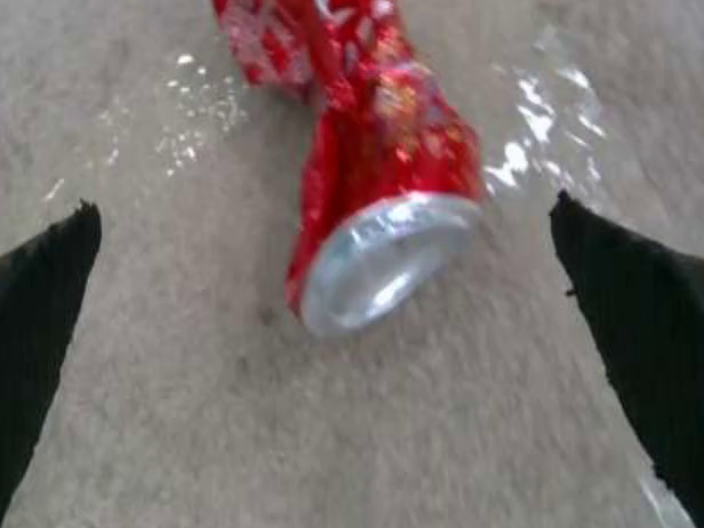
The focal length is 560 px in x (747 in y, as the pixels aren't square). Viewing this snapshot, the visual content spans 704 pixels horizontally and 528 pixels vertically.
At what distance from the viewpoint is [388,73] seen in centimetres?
16.9

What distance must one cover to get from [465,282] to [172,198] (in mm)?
111

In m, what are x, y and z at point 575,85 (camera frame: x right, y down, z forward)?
(0.071, -0.043, 0.186)

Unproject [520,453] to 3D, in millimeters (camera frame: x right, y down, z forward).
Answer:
(48, 41, 169)

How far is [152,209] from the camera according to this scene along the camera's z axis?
210 millimetres

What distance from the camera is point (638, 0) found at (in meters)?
0.186

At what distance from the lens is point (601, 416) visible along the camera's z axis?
0.167 meters

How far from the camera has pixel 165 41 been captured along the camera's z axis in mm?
223

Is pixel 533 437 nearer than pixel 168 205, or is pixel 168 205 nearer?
pixel 533 437

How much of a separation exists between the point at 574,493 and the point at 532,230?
58 mm

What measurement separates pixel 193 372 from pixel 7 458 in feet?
0.373

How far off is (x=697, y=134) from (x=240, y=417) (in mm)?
155

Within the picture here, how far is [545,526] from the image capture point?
0.541 feet

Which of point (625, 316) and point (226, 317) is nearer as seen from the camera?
point (625, 316)

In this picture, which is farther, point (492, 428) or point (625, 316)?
point (492, 428)

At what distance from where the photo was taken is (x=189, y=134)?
8.38 inches

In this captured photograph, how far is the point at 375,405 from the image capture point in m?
0.179

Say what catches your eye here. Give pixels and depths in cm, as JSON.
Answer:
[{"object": "can", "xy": [348, 112], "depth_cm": 17.1}]
